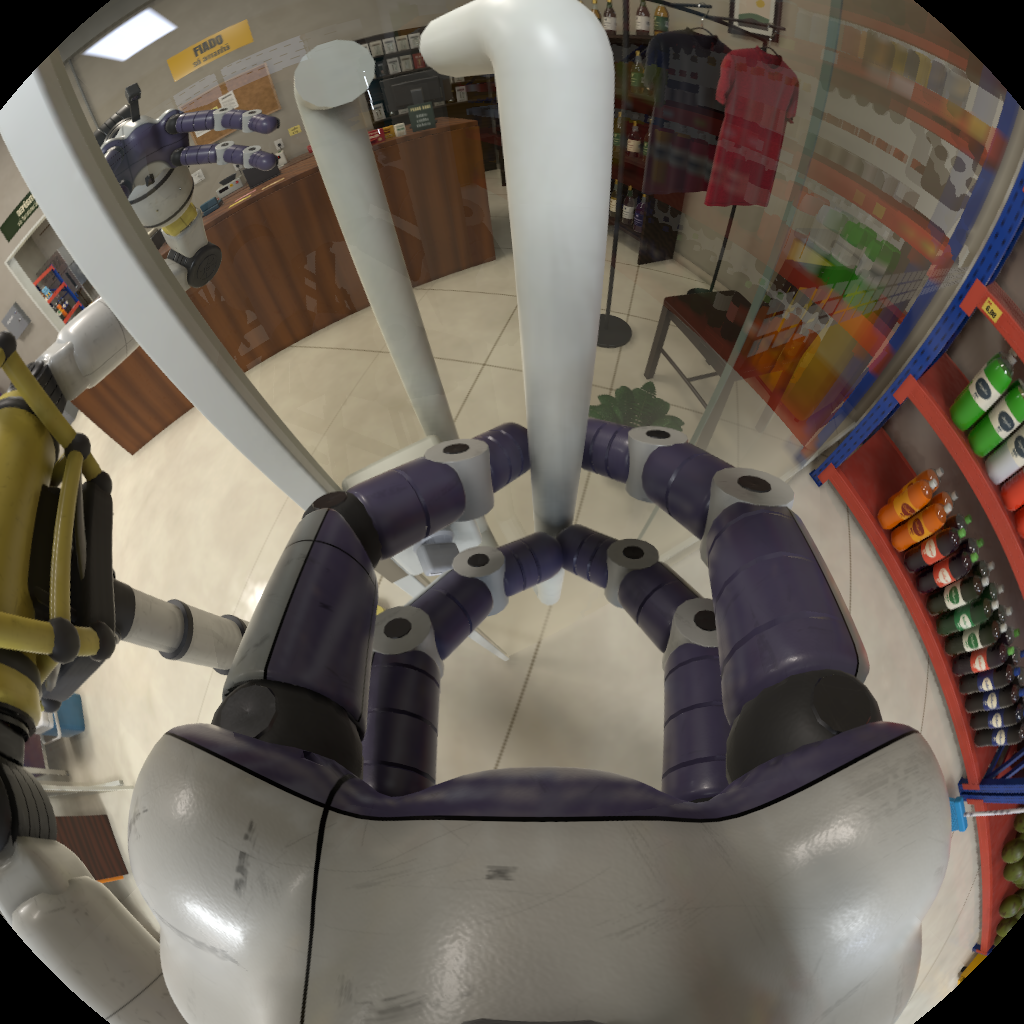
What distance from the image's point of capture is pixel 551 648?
123.9cm

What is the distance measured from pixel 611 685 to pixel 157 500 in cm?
258.8

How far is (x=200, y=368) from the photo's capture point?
9.8cm

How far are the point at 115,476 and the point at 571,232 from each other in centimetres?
345.7

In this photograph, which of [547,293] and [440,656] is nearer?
[547,293]

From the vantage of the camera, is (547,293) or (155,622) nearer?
(547,293)

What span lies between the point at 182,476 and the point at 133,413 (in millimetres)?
750

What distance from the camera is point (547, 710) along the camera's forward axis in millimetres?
1151

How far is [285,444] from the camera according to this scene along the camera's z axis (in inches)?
5.93

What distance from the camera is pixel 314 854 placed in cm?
2.9

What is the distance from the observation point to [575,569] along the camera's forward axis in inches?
7.89

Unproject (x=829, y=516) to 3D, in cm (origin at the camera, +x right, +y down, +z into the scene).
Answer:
(140.1, 2.0, 133.6)

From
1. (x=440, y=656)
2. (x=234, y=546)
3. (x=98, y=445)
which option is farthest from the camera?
(x=98, y=445)

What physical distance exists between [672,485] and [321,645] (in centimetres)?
11.8

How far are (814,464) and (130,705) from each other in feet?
11.89

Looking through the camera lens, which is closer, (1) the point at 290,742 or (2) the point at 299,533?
(1) the point at 290,742

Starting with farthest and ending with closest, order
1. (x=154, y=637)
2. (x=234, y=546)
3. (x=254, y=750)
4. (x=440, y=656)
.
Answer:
1. (x=234, y=546)
2. (x=154, y=637)
3. (x=440, y=656)
4. (x=254, y=750)

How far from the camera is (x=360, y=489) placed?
0.12 meters

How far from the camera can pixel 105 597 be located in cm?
32.3

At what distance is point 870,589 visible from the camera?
117.3 centimetres

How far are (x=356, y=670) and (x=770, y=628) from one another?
3.20 inches

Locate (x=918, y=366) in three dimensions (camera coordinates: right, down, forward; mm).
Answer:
(1321, -473, 713)

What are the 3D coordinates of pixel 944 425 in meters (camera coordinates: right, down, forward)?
(1.410, -0.282, 0.688)
